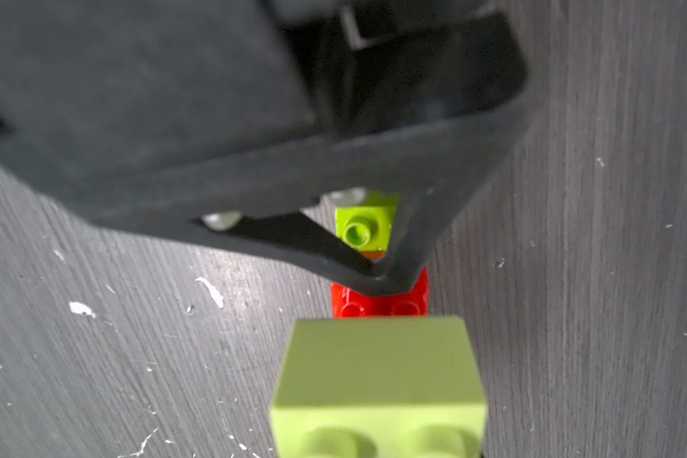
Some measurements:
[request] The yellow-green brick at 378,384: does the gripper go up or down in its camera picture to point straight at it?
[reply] up
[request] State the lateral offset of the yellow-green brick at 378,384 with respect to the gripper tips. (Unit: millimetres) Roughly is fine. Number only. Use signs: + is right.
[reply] -2
